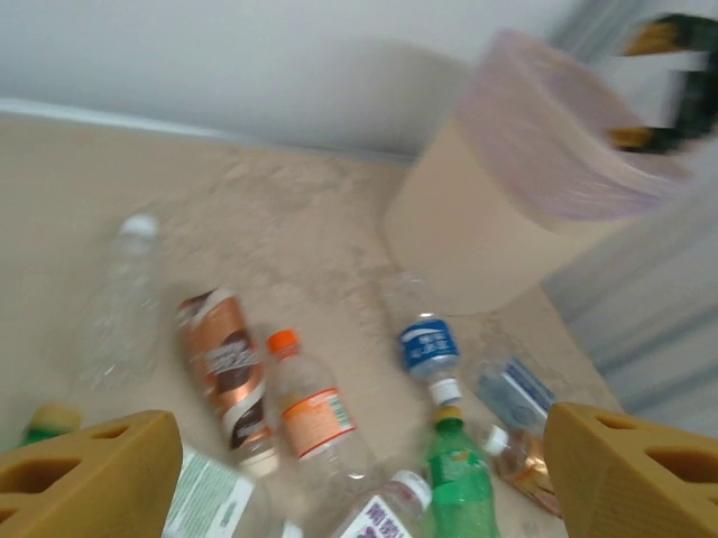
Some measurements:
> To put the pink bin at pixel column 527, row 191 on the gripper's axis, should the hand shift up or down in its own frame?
down
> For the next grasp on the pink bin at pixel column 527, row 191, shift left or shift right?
right
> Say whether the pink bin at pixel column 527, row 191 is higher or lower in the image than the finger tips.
higher
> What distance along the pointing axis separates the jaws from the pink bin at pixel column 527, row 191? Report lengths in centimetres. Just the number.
37.1
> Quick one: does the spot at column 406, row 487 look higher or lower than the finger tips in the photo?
lower
